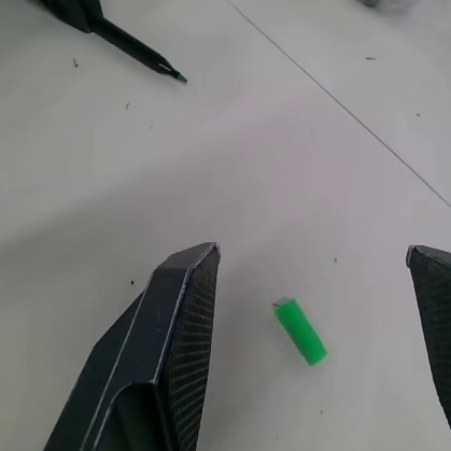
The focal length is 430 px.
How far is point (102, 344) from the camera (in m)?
0.065
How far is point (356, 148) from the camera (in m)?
0.325
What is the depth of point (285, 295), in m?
0.228
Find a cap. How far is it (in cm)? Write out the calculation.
Location: (300, 334)
Opposite edges: (280, 300), (320, 360)
Size in pixels = √((320 - 280)² + (360 - 300)²) = 72 px
Actual size ≈ 3.7 cm
Distance from the camera = focal length · actual size / size in pixels = 430 · 3.7 / 72 = 22.1 cm
